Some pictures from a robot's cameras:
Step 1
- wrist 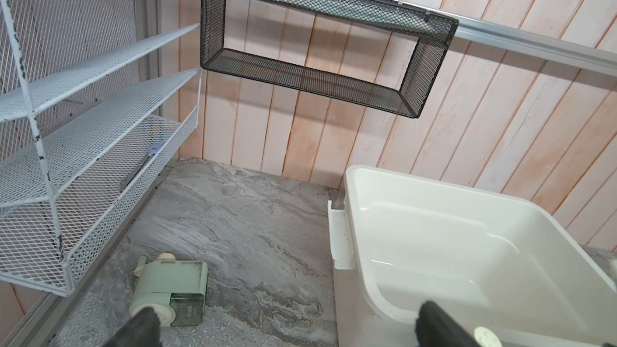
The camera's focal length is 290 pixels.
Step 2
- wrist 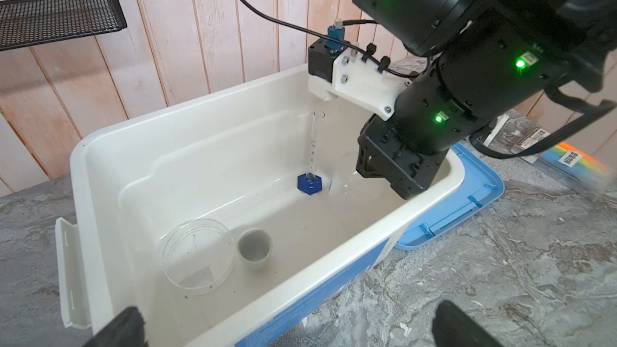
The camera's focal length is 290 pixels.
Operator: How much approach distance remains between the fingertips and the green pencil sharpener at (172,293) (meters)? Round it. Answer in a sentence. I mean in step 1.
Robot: Along the tool axis, the green pencil sharpener at (172,293) sits beyond the tool tip by 0.19 meters.
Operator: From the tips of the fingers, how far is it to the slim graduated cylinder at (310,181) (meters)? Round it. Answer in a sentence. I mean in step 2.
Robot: From the end effector fingertips to the slim graduated cylinder at (310,181) it is 0.38 meters.
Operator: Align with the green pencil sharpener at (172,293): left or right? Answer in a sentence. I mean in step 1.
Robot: With respect to the fingers, the green pencil sharpener at (172,293) is located on the left.
